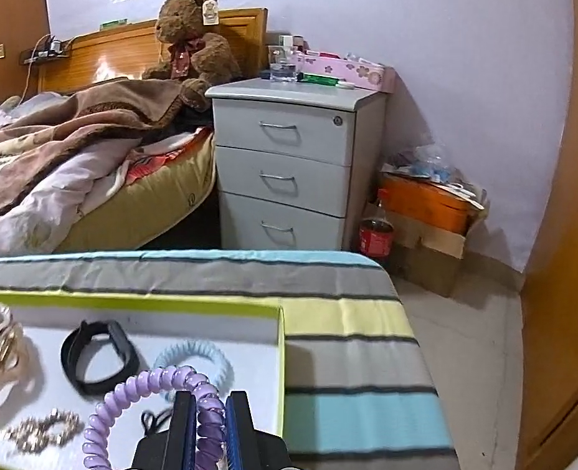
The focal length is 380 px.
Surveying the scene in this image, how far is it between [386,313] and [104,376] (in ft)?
0.767

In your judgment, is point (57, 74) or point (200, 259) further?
point (57, 74)

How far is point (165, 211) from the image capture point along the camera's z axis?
957 millimetres

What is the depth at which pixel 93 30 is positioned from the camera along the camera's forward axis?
1.612m

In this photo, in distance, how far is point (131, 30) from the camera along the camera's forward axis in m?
1.455

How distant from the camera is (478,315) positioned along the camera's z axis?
44.17 inches

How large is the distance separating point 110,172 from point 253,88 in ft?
1.398

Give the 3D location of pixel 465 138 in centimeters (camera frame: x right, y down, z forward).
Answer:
(60.5, -34.4, 117.9)

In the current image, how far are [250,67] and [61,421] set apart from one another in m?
1.286

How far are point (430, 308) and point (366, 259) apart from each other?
842 mm

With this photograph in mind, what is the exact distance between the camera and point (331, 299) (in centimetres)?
33.3

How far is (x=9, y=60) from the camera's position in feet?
5.166

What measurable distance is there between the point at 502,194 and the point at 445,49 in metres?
0.507

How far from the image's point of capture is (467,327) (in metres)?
1.069

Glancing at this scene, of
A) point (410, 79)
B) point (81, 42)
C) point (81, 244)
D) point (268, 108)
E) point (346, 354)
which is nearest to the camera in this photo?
point (346, 354)

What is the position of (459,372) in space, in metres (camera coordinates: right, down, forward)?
(0.476, 0.336, 0.914)

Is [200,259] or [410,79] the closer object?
[200,259]

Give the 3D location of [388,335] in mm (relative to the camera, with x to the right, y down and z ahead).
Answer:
(83, 77, 299)

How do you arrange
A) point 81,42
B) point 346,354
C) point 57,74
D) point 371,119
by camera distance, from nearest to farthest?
point 346,354 → point 371,119 → point 81,42 → point 57,74

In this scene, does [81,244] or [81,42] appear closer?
[81,244]

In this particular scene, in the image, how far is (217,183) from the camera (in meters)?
1.104

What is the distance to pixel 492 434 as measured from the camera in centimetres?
74.5

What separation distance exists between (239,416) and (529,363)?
1.059 m
